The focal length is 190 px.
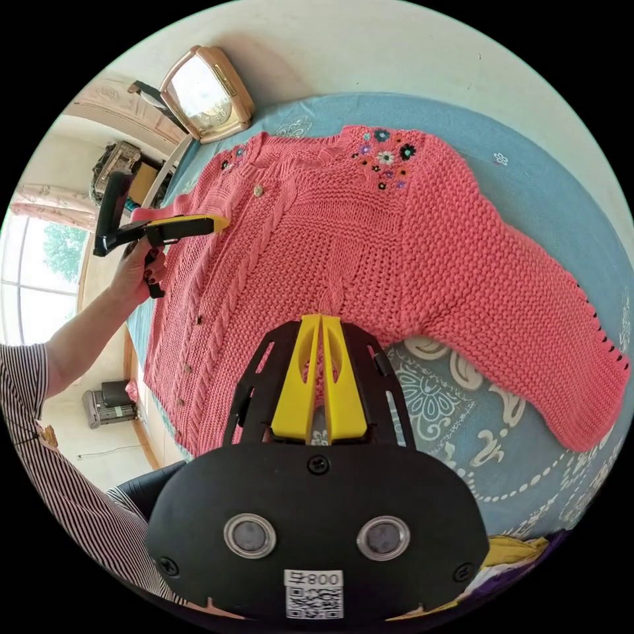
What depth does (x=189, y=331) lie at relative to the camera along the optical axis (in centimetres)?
27.5

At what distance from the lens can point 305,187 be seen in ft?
0.642

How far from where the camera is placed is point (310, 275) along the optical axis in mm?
196

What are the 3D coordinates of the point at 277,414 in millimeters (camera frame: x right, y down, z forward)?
(-16, 35, 63)

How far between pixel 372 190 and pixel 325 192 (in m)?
0.053

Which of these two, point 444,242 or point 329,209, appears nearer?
point 444,242

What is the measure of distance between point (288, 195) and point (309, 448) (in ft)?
0.889

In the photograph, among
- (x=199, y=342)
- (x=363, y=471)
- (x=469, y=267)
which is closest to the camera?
(x=363, y=471)

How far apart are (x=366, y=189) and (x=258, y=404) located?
0.211m

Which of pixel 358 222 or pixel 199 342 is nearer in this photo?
pixel 358 222

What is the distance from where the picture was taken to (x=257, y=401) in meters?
0.067

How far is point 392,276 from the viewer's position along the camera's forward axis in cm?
16.1

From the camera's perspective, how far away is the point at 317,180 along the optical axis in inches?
7.27

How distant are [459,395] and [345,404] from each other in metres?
0.159

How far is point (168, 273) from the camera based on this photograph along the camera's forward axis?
33.1 cm

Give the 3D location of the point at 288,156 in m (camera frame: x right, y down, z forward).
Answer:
(-0.050, -0.264, 0.226)

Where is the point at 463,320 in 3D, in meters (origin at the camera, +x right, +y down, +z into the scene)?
(0.124, -0.001, 0.133)

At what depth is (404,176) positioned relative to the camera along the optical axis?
154 mm

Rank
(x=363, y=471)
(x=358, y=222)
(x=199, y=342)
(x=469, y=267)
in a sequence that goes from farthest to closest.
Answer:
1. (x=199, y=342)
2. (x=358, y=222)
3. (x=469, y=267)
4. (x=363, y=471)

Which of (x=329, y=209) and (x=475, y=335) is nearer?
(x=475, y=335)

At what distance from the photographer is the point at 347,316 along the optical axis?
0.175 meters

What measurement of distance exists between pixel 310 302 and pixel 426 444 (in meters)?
0.203

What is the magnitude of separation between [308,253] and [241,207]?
0.156 metres
